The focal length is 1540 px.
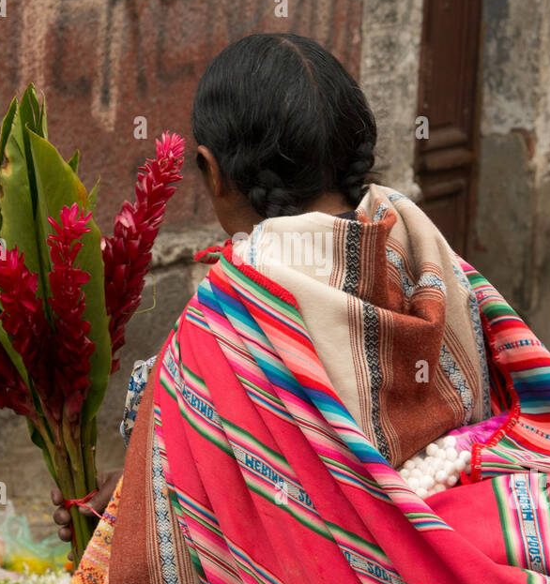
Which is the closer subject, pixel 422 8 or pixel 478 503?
pixel 478 503

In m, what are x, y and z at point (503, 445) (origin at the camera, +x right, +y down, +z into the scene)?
(0.30, 0.20, 1.99)

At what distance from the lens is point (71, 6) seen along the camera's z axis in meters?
5.11

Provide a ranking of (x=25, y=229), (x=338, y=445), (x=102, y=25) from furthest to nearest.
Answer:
(x=102, y=25), (x=25, y=229), (x=338, y=445)

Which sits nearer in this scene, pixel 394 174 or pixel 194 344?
pixel 194 344

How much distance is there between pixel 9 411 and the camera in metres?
5.14

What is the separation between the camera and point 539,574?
6.00ft

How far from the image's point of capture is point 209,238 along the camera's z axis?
5904mm

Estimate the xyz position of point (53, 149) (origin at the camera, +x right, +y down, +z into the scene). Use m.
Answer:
(-0.32, -0.20, 2.21)

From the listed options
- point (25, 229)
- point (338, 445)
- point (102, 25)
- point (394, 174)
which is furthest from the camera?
point (394, 174)

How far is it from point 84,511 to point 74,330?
307 mm

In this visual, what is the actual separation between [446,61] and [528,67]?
48 cm

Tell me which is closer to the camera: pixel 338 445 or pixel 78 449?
pixel 338 445

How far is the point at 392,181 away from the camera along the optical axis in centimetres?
688

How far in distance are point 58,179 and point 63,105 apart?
2983 mm

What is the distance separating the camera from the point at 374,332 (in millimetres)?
1875

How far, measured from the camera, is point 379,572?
181 centimetres

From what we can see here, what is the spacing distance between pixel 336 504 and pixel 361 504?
33mm

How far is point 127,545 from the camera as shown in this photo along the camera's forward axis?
190 centimetres

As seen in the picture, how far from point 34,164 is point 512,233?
231 inches

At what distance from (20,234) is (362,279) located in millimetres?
576

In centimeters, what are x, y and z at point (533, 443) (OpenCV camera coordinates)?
(34, 20, 201)

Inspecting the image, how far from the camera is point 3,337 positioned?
7.14 ft
